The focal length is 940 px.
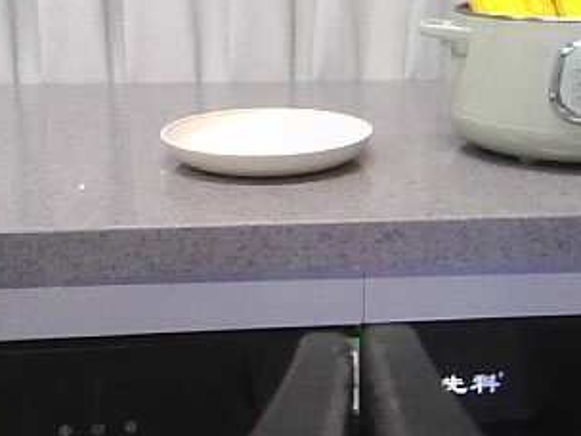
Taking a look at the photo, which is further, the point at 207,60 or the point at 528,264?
the point at 207,60

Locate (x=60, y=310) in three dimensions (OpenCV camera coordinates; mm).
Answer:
(-169, 68, 723)

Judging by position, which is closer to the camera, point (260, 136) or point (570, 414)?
point (570, 414)

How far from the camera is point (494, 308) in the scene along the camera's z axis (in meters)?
0.730

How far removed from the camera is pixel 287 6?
1282 millimetres

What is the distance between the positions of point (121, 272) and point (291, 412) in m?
0.629

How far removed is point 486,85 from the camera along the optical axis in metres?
0.846

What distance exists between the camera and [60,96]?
1.253 metres

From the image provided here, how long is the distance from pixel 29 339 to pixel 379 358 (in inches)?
26.39

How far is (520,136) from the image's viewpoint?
0.833 meters

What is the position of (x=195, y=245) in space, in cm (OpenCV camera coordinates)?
(-6.8, 2.0, 70.1)

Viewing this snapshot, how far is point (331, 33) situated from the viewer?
1315 millimetres

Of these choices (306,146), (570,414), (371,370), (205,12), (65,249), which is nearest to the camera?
(371,370)

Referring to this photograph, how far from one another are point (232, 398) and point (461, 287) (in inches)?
7.68

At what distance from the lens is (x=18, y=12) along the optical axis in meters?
1.293

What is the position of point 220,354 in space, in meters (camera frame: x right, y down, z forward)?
(-0.052, 0.103, 0.734)

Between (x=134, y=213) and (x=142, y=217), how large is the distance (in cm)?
1.6

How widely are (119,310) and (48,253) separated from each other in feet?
0.219

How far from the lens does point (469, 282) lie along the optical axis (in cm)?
72.4

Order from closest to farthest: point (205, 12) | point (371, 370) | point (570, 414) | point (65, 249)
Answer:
point (371, 370) < point (65, 249) < point (570, 414) < point (205, 12)

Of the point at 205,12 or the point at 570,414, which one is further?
the point at 205,12

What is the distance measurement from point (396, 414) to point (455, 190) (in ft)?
2.305

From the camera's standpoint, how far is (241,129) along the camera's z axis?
3.178 ft
